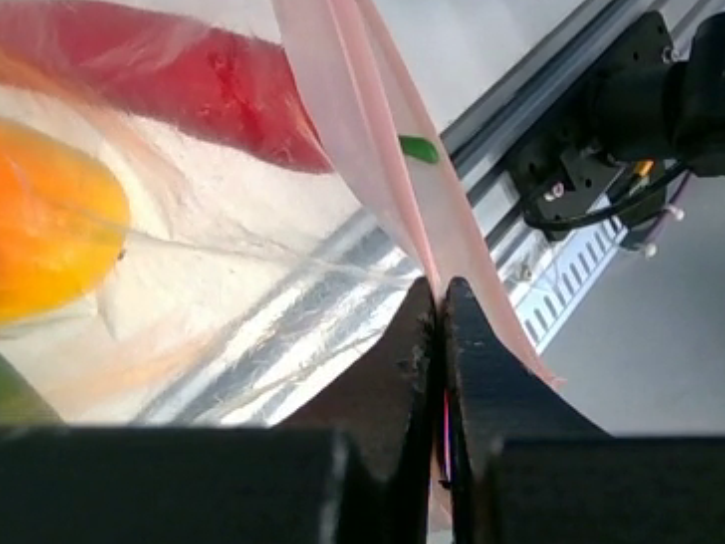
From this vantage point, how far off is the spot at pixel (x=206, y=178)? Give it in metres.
Approximately 0.353 m.

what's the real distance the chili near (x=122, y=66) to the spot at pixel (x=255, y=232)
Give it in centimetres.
Straight line: 9.5 cm.

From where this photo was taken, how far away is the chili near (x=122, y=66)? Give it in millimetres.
Maybe 321 mm.

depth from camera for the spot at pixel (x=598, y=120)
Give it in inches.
Depth: 19.4 in.

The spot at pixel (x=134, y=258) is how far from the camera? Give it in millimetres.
The depth is 333 mm.

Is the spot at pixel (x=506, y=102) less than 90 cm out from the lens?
yes

